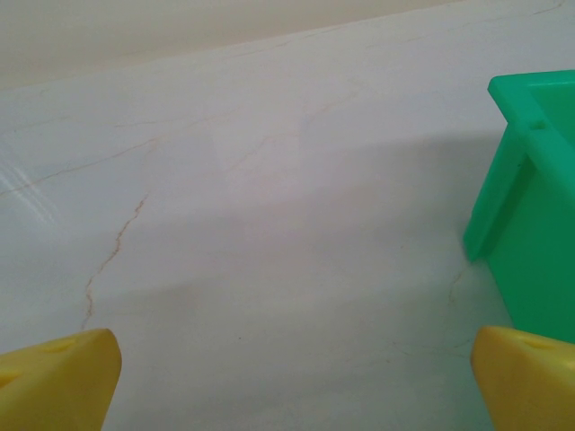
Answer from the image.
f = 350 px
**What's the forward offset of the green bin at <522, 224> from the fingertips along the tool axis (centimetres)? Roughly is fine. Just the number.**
5

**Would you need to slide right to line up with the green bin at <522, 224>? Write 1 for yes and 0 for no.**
1

